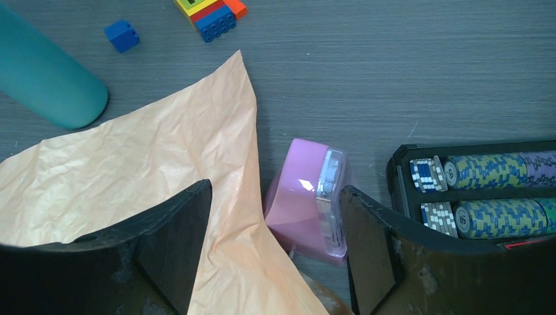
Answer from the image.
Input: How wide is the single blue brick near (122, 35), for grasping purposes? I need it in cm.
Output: Close to 4.6 cm.
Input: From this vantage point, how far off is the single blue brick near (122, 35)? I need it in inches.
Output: Looks like 19.2 in.
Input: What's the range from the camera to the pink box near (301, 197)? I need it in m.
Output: That's 0.180 m.
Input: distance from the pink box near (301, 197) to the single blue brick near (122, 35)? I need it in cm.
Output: roughly 48.3 cm
